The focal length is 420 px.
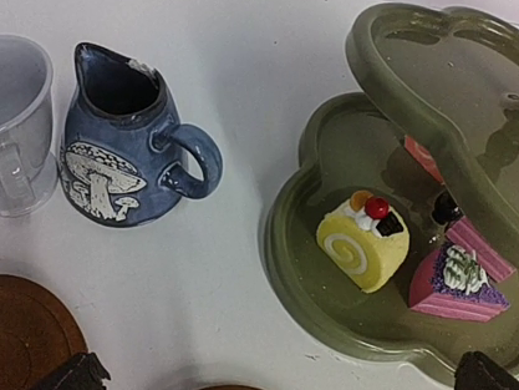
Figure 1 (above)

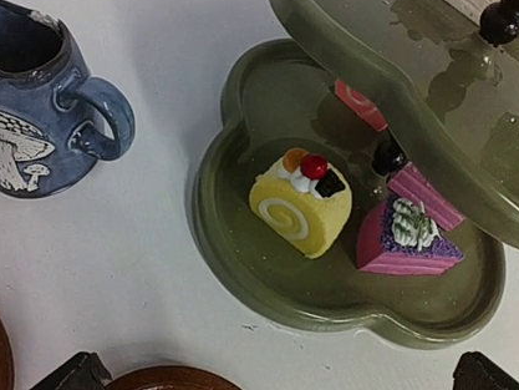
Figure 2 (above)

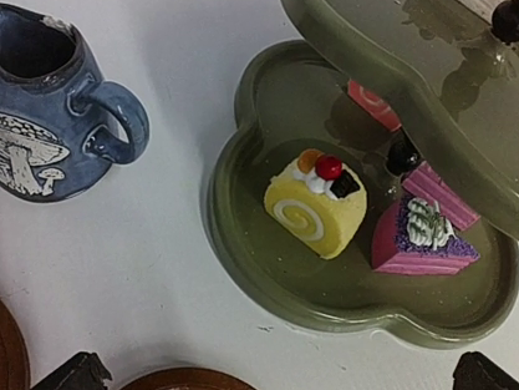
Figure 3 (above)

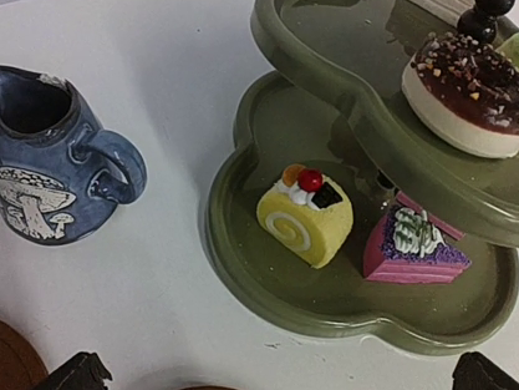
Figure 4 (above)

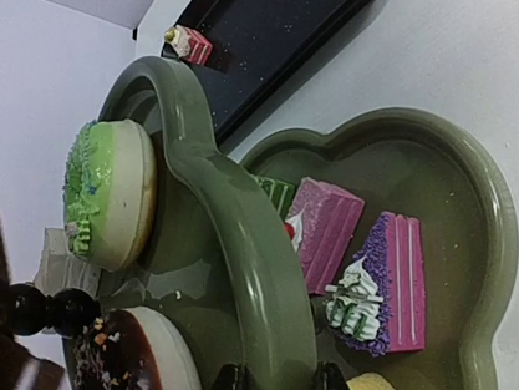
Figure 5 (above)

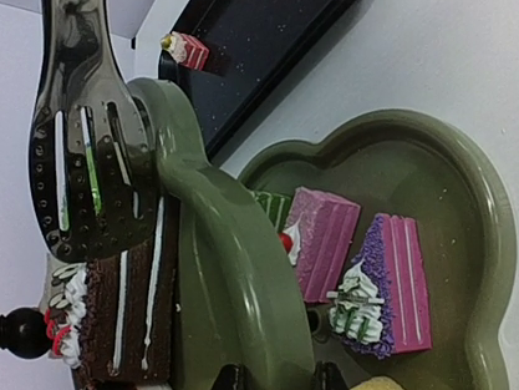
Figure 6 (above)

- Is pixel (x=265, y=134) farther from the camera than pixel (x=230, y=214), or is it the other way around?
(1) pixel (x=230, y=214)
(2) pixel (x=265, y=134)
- 2
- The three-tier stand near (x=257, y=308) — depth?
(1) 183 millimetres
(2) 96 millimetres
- 2
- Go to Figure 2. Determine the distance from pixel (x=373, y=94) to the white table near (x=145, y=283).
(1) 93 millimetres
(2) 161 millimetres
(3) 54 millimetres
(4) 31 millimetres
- 2
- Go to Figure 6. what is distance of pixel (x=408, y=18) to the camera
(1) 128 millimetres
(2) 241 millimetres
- 2
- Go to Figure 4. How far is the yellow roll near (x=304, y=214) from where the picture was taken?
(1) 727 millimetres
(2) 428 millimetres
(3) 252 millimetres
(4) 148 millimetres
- 3
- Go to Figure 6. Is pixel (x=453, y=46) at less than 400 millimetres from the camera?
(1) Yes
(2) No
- 1
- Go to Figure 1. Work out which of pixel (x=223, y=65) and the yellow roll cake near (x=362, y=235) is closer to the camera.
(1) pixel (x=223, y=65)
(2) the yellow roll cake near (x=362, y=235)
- 2
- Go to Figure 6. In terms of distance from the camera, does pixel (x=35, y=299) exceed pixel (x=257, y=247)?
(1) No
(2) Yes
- 2
